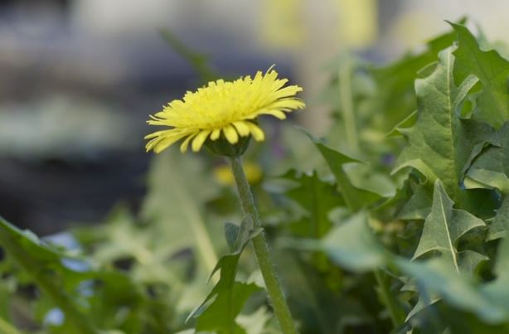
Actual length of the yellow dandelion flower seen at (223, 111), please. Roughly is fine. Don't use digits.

four centimetres

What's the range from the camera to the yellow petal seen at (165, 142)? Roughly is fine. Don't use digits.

twenty-eight centimetres

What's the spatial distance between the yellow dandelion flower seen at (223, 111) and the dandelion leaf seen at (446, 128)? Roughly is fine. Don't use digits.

seven centimetres

